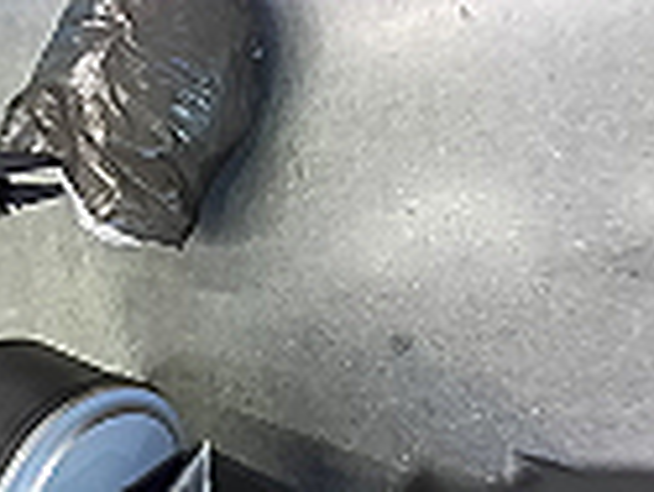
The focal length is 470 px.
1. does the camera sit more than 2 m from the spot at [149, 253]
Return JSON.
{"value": false}
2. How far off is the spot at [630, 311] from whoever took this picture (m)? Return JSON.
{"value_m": 0.364}
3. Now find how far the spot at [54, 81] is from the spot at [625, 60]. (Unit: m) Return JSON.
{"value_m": 0.500}
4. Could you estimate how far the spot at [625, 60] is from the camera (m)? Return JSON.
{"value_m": 0.360}
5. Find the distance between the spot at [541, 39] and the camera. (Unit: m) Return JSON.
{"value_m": 0.390}
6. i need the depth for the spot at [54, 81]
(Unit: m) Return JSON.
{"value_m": 0.455}
